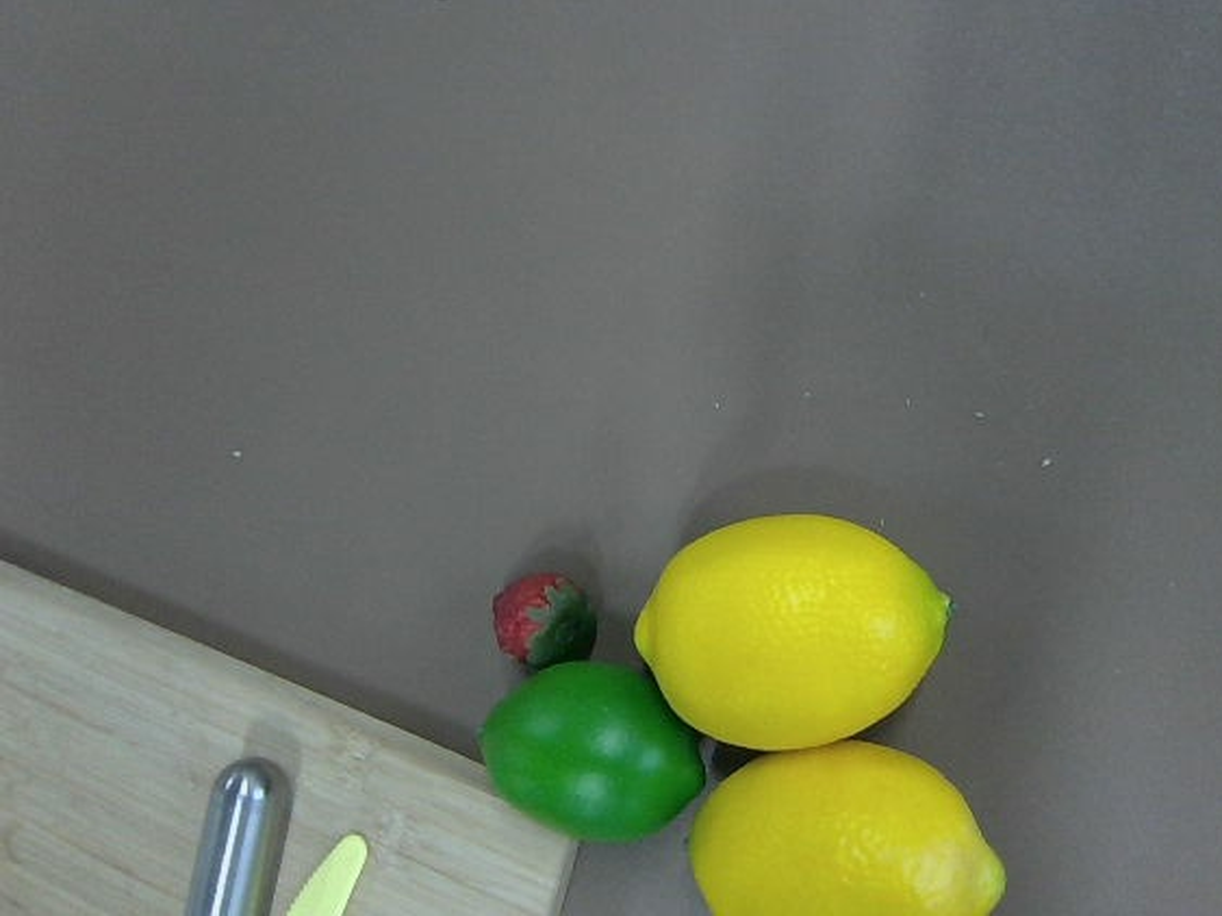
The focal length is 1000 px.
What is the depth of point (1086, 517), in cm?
31.0
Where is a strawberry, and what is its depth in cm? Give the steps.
Pixel: (543, 613)
Endpoints: (496, 629), (592, 609)
Apparent size = sqrt((592 - 496)^2 + (629 - 609)^2) = 98 px
Real size: about 3.2 cm
Distance = focal length * real size / apparent size = 1000 * 3.2 / 98 = 32.7 cm
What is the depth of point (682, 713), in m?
0.289
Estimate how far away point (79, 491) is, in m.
0.408
